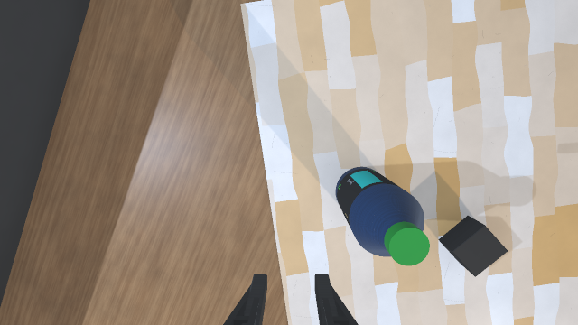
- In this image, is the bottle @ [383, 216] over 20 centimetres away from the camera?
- Yes.
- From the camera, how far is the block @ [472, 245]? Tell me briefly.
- About 36 centimetres from the camera.
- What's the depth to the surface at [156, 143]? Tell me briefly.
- Roughly 40 centimetres.
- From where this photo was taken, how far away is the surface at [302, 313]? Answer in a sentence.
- I'd say 42 centimetres.
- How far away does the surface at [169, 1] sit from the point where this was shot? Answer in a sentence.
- It's roughly 37 centimetres from the lens.
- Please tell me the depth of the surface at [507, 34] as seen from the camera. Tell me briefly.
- About 36 centimetres from the camera.
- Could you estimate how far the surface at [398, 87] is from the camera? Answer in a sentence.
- Its depth is about 38 centimetres.
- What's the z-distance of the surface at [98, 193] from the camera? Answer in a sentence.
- The surface at [98, 193] sits about 41 centimetres away.
